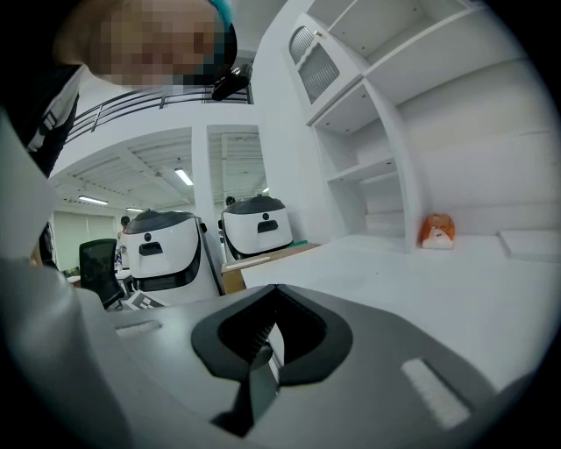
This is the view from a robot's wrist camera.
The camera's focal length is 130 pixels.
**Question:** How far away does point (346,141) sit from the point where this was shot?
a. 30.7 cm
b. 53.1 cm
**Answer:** b.

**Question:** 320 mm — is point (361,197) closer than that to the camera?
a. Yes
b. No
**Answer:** b.

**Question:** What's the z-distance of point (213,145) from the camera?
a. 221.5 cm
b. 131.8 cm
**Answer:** a.

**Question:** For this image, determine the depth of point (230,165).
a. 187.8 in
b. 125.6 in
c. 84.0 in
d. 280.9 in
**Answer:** b.

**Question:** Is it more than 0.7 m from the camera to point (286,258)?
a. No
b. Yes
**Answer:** a.

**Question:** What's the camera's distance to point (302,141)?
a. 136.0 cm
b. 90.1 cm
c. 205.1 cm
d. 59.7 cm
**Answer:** b.

